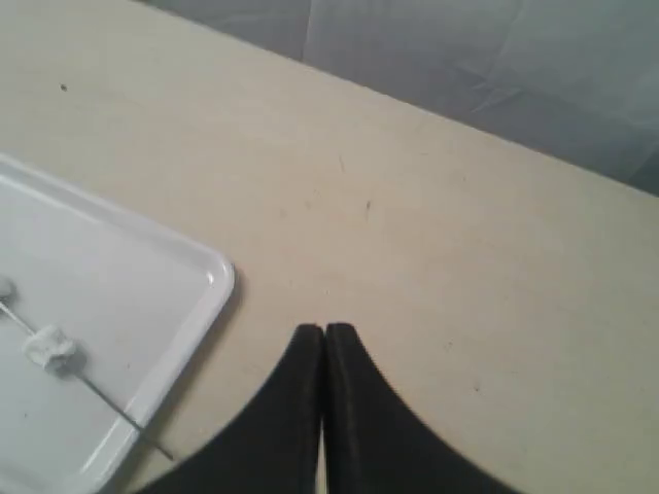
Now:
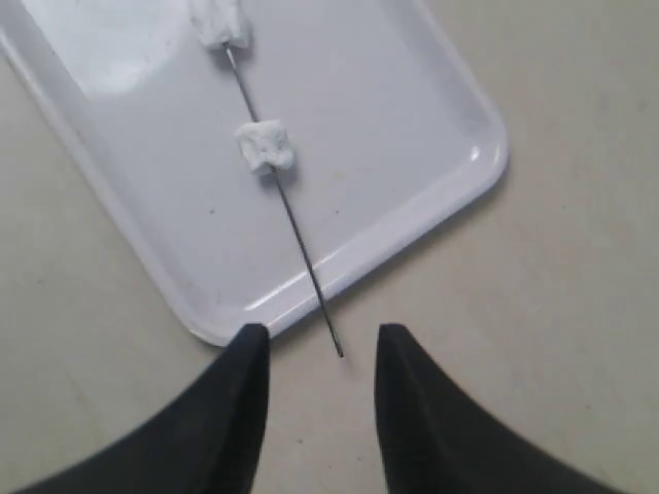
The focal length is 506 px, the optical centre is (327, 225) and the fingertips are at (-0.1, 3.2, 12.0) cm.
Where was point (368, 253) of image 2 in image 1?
[162, 378]
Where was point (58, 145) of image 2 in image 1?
out of view
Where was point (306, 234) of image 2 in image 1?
[110, 392]
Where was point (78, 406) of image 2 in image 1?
out of view
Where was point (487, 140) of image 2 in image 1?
[214, 265]
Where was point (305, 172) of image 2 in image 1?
[90, 351]
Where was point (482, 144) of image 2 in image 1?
[212, 269]
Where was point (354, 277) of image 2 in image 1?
[160, 399]
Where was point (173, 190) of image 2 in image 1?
out of view
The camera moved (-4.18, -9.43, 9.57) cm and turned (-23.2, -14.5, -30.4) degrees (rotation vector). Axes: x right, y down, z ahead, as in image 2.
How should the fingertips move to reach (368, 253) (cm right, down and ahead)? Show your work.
In image 1: (162, 378)
Lens distortion: small
With the camera's turn undone = (162, 378) rotated by (23.2, 14.5, 30.4) degrees = (294, 109)
Parallax in y = 109 - 253 = -144 px
Pixels from centre = 109 - 225 = -116 px
Depth = (focal length * move down - pixels from centre * move ahead) / parallax = (506 * (-9.43) - (-116) * 9.57) / (-144) = (-4771.58 - (-1110.12)) / (-144) = -3661.46 / (-144) = 25.4 cm
Right of the camera = (x - centre x) * depth / focal length = (368 - 327) * 25.4 / 506 = 2.1 cm
Down from the camera = (y - centre y) * depth / focal length = (253 - 225) * 25.4 / 506 = 1.4 cm
Offset = (right, down, depth) - fingertips = (2.1, 1.4, 25.4) - (-0.1, 3.2, 12.0) = (2.2, -1.8, 13.4) cm
Between the fingers? no
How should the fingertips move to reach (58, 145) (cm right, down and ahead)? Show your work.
In image 1: out of view, so can't triangulate
Depth by eye ≈ 23.9 cm
Right of the camera = (x - centre x) * depth / focal length = (58 - 327) * 23.9 / 506 = -12.7 cm
Down from the camera = (y - centre y) * depth / focal length = (145 - 225) * 23.9 / 506 = -3.8 cm
Offset = (right, down, depth) - fingertips = (-12.7, -3.8, 23.9) - (-0.1, 3.2, 12.0) = (-12.6, -7.0, 11.9) cm
Between the fingers? no
